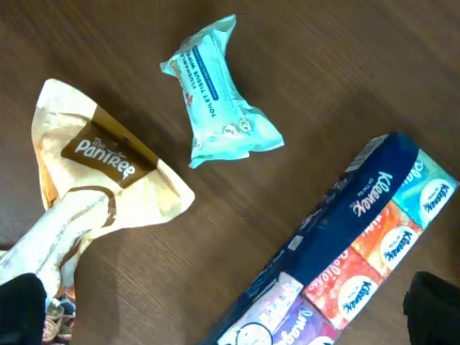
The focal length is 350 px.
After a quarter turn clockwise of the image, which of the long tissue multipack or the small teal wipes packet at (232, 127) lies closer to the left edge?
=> The long tissue multipack
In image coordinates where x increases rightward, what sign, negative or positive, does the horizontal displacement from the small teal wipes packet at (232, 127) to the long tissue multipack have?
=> Positive
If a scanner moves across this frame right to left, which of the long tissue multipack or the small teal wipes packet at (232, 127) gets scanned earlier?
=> The long tissue multipack
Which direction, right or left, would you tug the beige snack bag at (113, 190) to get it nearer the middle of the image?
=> Right
